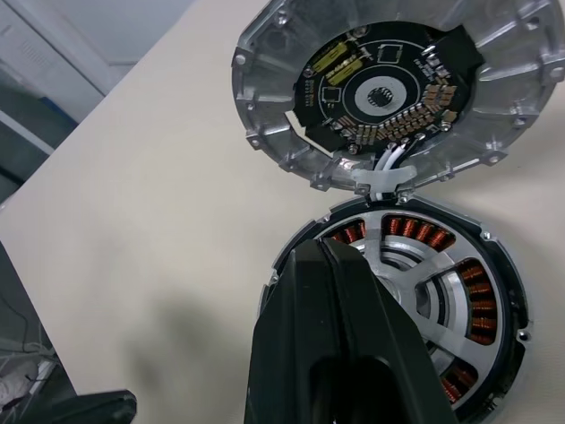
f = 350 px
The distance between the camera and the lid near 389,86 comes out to 0.107m.
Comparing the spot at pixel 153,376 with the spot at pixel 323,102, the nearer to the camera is the spot at pixel 323,102.
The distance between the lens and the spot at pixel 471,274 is 0.119m.
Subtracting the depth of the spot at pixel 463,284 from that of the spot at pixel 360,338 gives -0.060m.
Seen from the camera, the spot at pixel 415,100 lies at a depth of 0.109m.
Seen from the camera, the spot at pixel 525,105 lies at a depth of 0.101m.
